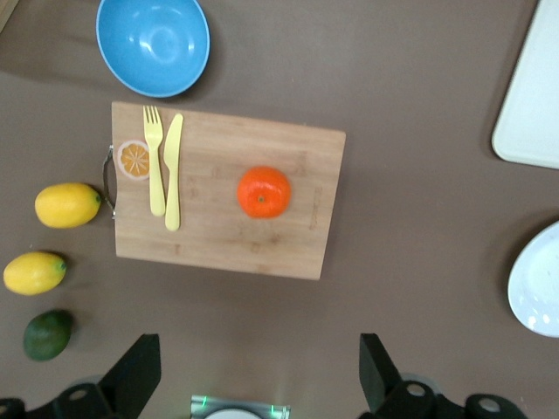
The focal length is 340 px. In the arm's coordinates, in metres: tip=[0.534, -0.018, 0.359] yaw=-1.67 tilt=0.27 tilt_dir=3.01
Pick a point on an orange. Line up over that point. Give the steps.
Orange: at (265, 188)
Where the gripper would land: (276, 179)
Offset right in the image ≈ -0.014 m
Offset up in the image ≈ -0.008 m
Image right, in the arm's axes = (cos(yaw), sin(yaw)) = (cos(-1.67), sin(-1.67)) = (-0.099, -0.995)
Image up, in the arm's axes = (-sin(yaw), cos(yaw)) = (0.995, -0.099)
Move = offset right × image right + offset up × image up = -0.014 × (-0.099, -0.995) + (-0.008) × (0.995, -0.099) = (-0.007, 0.015) m
Goal = tip + move = (0.534, -0.018) + (-0.007, 0.015) = (0.527, -0.003) m
Length of the move = √((-0.007)² + 0.015²) = 0.017 m
Already lined up (within 0.02 m)? 0.017 < 0.02, so yes
